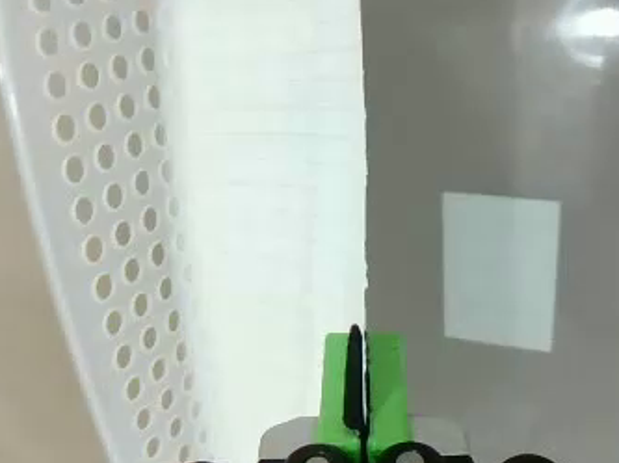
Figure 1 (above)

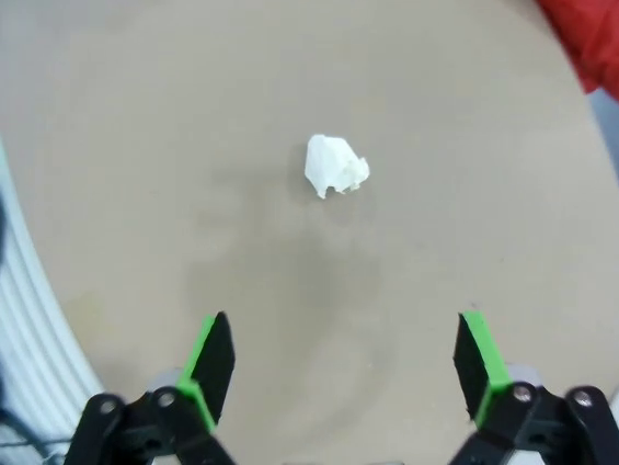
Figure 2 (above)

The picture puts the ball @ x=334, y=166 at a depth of 0.300m.
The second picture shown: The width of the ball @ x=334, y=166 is 0.055m.
